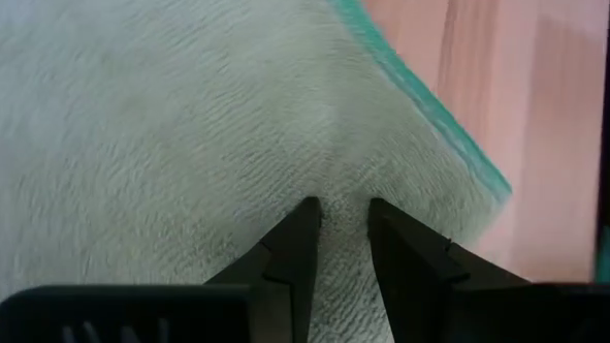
> The cloth at (x=343, y=214): nearer than 3 centimetres to the end effector's fingertips? Yes or no?
yes
